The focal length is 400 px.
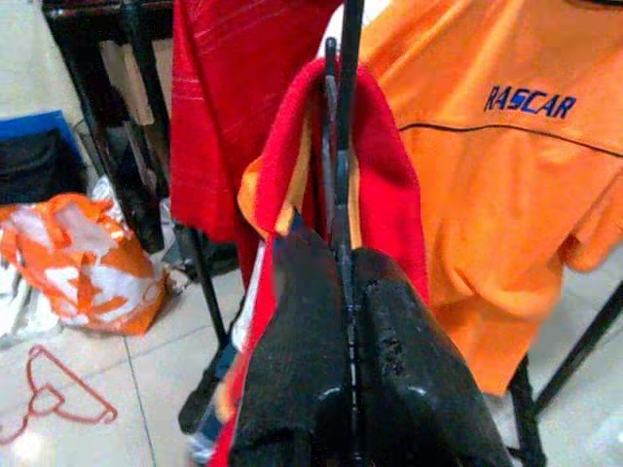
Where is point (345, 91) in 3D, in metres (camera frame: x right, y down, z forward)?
(0.008, -0.031, 0.089)

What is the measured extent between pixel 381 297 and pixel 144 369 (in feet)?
3.244

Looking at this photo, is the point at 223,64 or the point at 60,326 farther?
the point at 60,326

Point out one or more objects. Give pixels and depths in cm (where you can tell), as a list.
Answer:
- red shirt (243, 97): 40.9 cm
- thin black hanger (344, 117)
- orange shirt (525, 136): 37.0 cm
- red spare hanger (48, 388)

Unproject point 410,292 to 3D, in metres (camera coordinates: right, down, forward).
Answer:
(0.018, 0.012, 0.072)

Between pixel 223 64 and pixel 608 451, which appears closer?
pixel 223 64

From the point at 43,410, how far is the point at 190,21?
35.58 inches

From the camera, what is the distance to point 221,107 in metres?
0.399

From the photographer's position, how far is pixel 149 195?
1.179 m

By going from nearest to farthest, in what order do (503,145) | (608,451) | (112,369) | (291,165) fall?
(291,165), (503,145), (608,451), (112,369)

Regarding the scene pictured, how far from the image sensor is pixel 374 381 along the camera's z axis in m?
0.061

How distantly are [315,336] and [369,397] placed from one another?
0.013 meters

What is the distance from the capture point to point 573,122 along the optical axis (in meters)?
0.360

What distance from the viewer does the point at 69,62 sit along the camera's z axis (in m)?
0.884

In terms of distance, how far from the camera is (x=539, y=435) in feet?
2.385

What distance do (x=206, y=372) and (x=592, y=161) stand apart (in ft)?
2.596

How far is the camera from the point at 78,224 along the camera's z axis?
3.038 ft

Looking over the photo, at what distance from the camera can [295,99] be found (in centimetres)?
12.0
